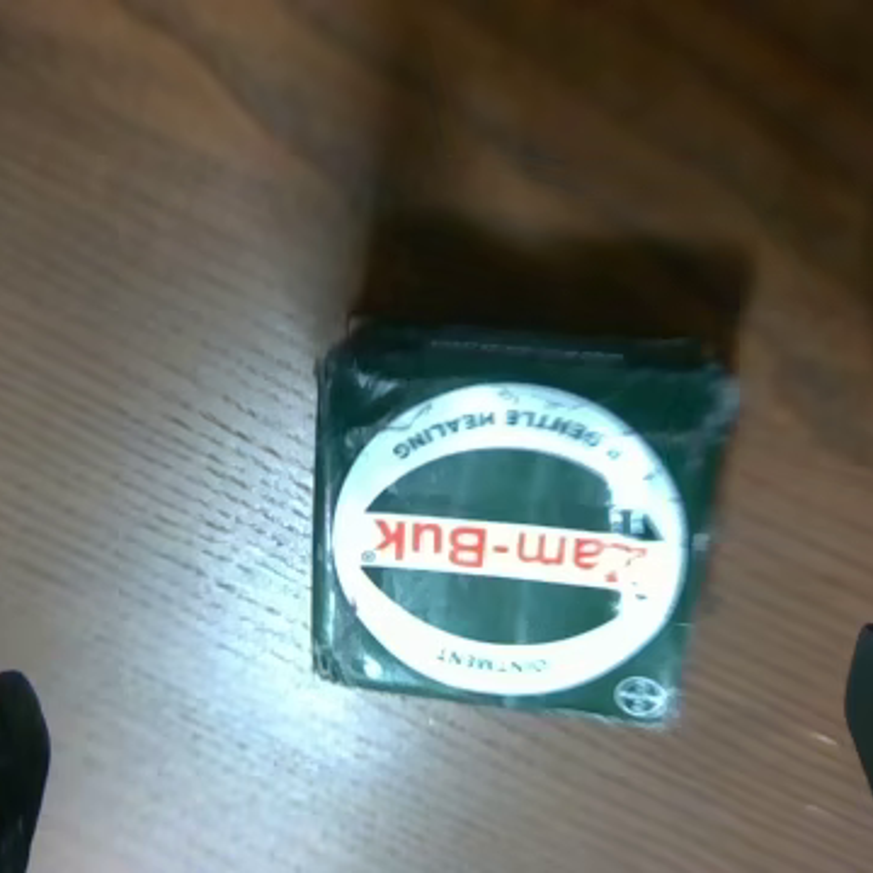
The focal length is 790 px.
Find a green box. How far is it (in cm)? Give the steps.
Location: (517, 447)
Edges: (315, 511), (709, 534)
Size in the image = sqrt((709 - 315)**2 + (534 - 511)**2) = 395 px
Real size ~ 6.3 cm
Distance from the camera = focal length * real size / size in the image = 790 * 6.3 / 395 = 12.6 cm
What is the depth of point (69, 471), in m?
0.16
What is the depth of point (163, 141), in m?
0.14
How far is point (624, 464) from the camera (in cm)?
11.9
